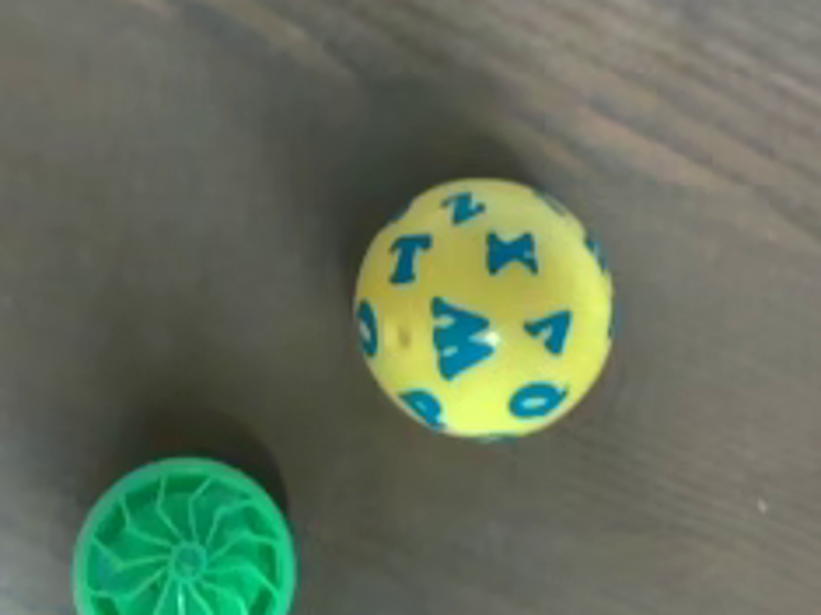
To push the green ribbed disc off the nearer of the photo's left and right edges, which side of it do I poke, left or right?
=> right
If the screen darkens row by row starting at the bottom, which of the green ribbed disc or the yellow ball goes dark first?
=> the green ribbed disc
Starting a slow downward pan at the top of the picture, which would a viewer see before the other: the yellow ball or the green ribbed disc?
=> the yellow ball
To give the yellow ball more sideways clearance from the green ribbed disc, which way should the yellow ball be slid in the image, right or left?
=> right
